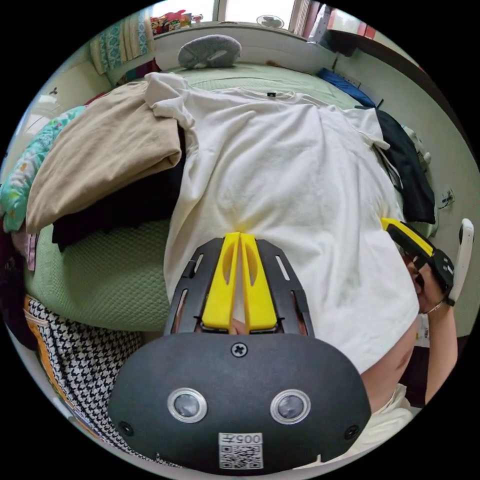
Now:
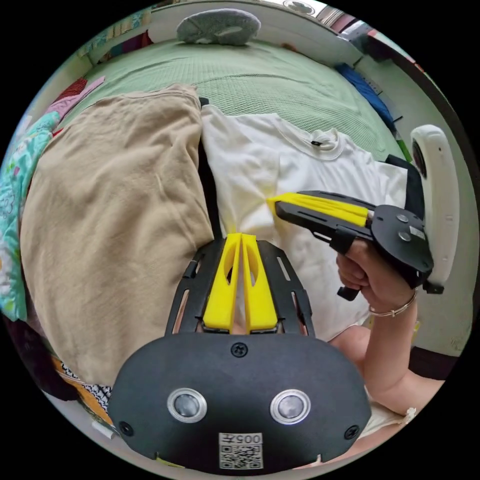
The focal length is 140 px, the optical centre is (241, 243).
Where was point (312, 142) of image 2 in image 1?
[267, 94]
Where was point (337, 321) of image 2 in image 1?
[344, 228]
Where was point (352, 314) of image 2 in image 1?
[367, 231]
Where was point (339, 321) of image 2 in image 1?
[348, 231]
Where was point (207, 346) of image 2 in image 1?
on the gripper
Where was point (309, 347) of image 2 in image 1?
on the gripper
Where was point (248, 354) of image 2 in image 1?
on the gripper
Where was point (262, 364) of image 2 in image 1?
on the gripper
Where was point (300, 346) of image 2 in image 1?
on the gripper
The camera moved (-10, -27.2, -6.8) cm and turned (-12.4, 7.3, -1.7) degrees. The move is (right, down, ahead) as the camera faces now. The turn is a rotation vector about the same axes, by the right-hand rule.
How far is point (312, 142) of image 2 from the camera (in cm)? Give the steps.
In image 1: (267, 94)
Lens distortion: too large to triangulate
Depth by eye ≈ 25.8 cm
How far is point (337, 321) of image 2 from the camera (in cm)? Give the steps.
In image 1: (344, 228)
Lens distortion: too large to triangulate
Depth by eye ≈ 28.5 cm
